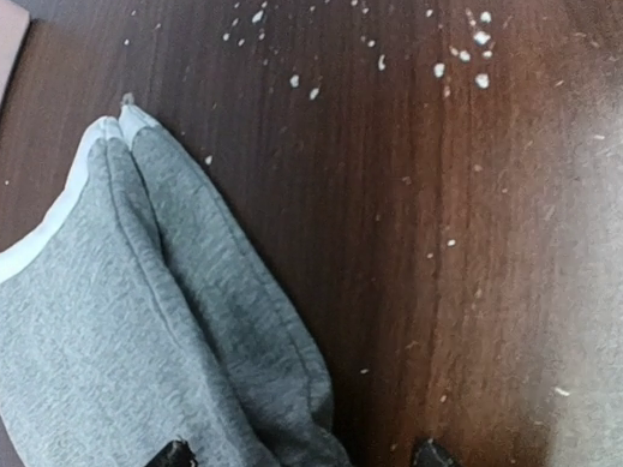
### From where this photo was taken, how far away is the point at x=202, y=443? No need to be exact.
11 centimetres

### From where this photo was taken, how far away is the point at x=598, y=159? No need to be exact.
8 centimetres

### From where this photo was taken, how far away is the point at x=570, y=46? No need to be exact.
9 centimetres

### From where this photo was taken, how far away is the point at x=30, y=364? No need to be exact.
16 centimetres

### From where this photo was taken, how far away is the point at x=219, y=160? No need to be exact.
14 centimetres

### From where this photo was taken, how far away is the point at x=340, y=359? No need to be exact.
11 centimetres

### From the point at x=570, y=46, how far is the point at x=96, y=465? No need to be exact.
22 centimetres

